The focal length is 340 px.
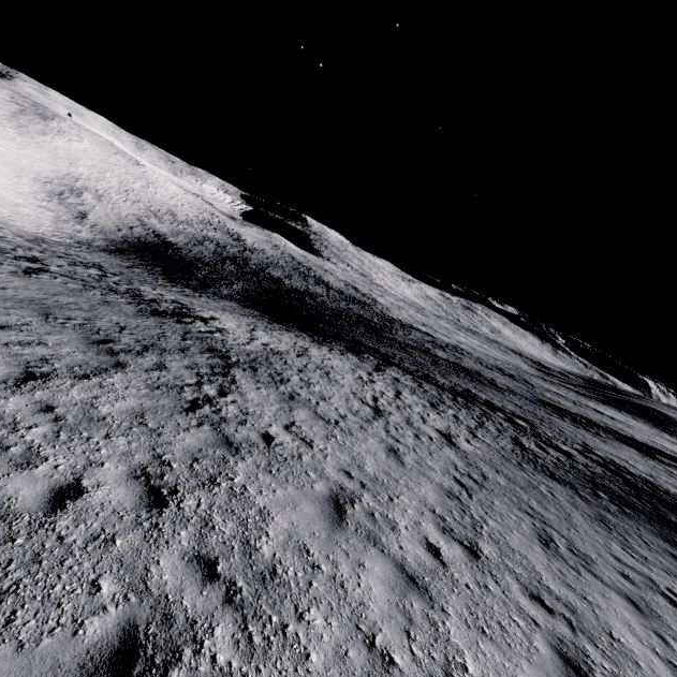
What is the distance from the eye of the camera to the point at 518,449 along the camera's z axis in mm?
16657

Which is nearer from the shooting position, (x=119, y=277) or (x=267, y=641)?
(x=267, y=641)

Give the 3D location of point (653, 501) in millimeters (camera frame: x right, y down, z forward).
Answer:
(14064, 7295, 15189)

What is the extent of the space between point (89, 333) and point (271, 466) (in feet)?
24.9

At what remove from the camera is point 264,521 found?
521 cm

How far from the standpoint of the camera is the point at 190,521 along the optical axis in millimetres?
4643

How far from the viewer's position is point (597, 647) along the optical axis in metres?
5.46

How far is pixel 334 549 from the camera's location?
5.22 metres

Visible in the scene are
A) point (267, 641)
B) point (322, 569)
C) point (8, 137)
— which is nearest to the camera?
point (267, 641)

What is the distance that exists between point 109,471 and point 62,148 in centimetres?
10222

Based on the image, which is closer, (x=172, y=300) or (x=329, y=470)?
(x=329, y=470)

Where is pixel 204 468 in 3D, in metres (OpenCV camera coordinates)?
(-2.32, 2.25, 5.93)

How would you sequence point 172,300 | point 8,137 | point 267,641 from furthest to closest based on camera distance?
point 8,137 > point 172,300 > point 267,641

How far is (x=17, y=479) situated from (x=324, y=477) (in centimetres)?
487

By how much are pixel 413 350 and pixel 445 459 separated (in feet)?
113

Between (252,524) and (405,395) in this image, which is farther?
(405,395)

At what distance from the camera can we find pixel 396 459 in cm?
981

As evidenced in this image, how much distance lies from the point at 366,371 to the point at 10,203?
61139 millimetres

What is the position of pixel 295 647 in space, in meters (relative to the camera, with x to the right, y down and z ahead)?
(-0.45, 3.24, 3.57)

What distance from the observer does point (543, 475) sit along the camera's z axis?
13.9 m

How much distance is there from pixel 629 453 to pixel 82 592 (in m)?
31.5

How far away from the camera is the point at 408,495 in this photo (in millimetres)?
7977

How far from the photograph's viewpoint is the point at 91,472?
15.8 feet
